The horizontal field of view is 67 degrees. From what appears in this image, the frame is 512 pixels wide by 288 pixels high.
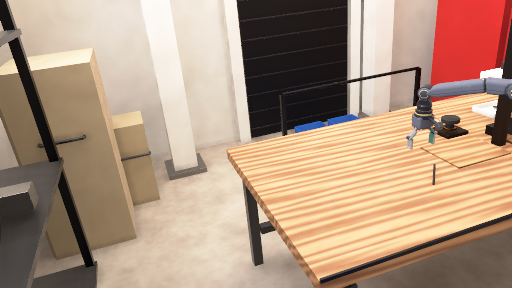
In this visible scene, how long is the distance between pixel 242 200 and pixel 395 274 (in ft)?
4.36

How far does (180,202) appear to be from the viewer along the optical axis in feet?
10.66

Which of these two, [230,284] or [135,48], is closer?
[230,284]

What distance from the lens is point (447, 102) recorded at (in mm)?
2494

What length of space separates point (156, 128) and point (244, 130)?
3.022ft

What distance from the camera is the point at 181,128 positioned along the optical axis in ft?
11.62

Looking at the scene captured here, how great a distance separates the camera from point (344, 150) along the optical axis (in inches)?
78.78

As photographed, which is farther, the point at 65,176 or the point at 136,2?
the point at 136,2

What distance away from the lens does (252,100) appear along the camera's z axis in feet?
13.59

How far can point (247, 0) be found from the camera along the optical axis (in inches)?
147.57

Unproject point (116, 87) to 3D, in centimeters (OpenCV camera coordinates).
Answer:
(-133.2, -54.0, 371.7)

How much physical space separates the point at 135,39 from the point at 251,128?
1.48 m

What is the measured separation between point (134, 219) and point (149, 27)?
153.8 centimetres

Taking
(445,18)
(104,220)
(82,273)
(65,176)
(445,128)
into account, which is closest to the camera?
(445,128)

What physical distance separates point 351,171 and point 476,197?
0.51m

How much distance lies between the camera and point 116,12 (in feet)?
11.44

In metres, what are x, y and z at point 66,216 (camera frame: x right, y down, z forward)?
(-1.274, 0.487, 2.616)

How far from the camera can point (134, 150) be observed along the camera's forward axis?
3.10 m

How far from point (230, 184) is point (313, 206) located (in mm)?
1940

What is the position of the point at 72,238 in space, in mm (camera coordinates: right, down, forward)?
(-1266, 652, 2686)

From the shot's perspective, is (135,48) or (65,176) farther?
(135,48)

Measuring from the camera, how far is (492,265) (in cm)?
228.5

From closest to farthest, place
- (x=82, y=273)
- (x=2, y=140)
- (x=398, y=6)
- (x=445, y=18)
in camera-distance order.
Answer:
(x=82, y=273) < (x=2, y=140) < (x=445, y=18) < (x=398, y=6)
